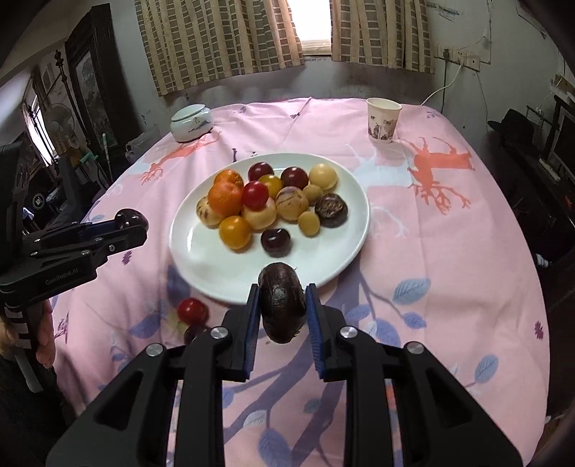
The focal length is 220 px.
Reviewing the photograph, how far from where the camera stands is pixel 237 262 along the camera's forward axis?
0.831 ft

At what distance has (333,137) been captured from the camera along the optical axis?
1.422 feet

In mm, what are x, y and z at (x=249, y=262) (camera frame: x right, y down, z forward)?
(-43, 34, 251)

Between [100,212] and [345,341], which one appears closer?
[345,341]

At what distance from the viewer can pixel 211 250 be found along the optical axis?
0.27 meters

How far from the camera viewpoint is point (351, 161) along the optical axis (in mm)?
359

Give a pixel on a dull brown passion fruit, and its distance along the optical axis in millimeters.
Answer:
(282,302), 112 millimeters

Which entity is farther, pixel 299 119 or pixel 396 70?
pixel 396 70

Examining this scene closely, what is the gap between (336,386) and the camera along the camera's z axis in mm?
155

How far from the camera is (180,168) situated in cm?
44.8

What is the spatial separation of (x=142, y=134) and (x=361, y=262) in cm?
122.4

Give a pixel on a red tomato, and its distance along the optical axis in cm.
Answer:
(193, 311), 19.9 cm

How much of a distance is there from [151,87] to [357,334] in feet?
5.74

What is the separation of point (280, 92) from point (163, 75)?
764mm

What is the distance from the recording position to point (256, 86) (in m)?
1.02

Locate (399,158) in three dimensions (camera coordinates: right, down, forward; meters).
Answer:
(0.200, -0.133, 0.343)

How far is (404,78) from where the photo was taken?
773 mm

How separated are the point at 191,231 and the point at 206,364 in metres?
0.26

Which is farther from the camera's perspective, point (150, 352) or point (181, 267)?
point (181, 267)

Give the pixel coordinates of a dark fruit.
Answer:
(194,332)
